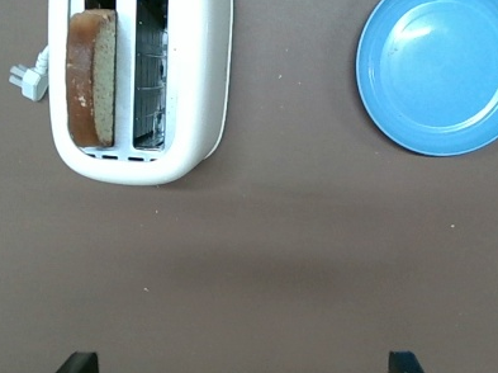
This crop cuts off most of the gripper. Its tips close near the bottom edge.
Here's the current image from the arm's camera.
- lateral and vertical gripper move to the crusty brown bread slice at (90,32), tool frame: 12.1 cm to the left, 14.7 cm up
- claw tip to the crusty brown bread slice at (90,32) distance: 27.2 cm
